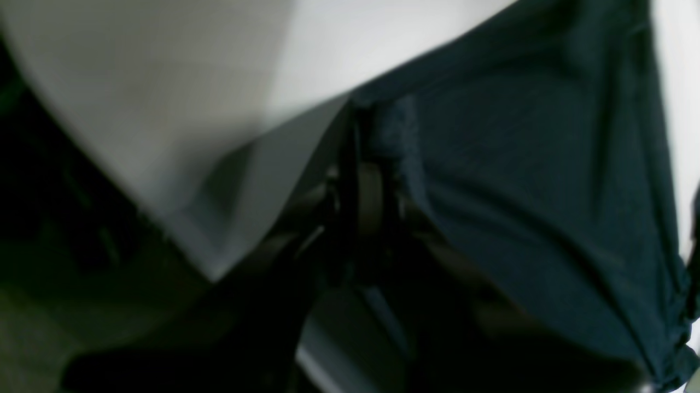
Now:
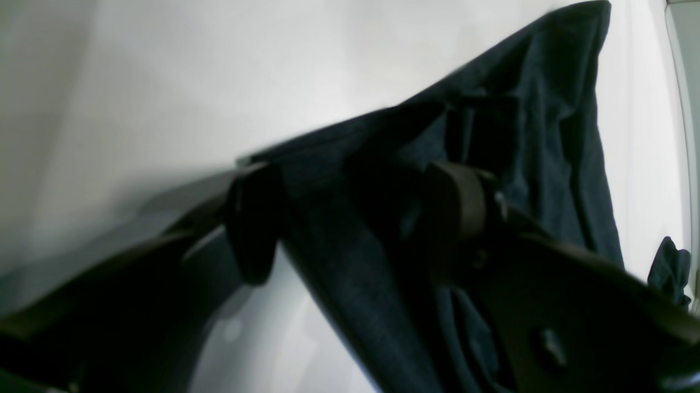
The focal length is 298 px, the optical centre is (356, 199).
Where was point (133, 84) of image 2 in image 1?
out of view
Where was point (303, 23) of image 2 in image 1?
out of view
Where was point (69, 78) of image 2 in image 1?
out of view
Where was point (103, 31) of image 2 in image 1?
out of view
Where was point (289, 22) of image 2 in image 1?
out of view
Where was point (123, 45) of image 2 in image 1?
out of view
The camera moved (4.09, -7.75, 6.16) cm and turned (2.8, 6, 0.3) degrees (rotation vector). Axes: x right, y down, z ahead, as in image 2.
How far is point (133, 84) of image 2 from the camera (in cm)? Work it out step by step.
Same point in image 1: out of view, so can't triangulate
Depth by eye ≈ 9.4 cm
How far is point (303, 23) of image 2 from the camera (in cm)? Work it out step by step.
Same point in image 1: out of view, so can't triangulate
Depth by eye ≈ 12.0 cm
